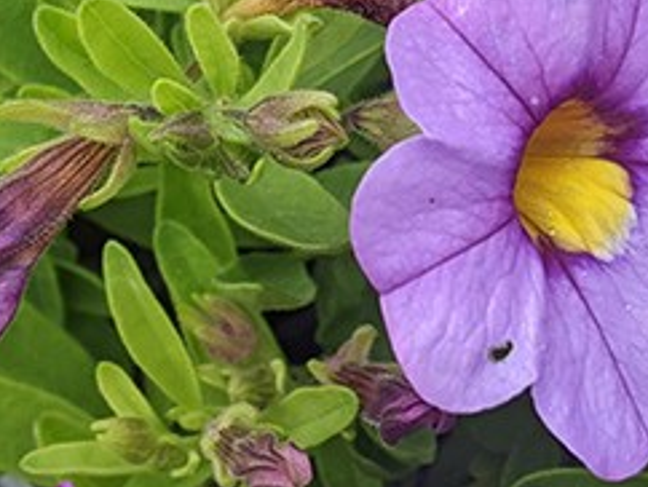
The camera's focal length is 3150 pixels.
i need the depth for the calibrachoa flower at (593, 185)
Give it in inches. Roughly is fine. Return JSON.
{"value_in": 8}

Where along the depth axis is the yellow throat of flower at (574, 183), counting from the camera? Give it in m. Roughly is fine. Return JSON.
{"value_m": 0.20}

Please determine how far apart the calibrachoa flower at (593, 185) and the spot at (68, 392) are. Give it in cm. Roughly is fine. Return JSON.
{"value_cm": 5}

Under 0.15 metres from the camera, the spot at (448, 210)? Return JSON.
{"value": false}

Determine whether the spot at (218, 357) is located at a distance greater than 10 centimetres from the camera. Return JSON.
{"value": true}

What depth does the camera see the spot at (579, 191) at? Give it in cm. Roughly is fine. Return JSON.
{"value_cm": 20}

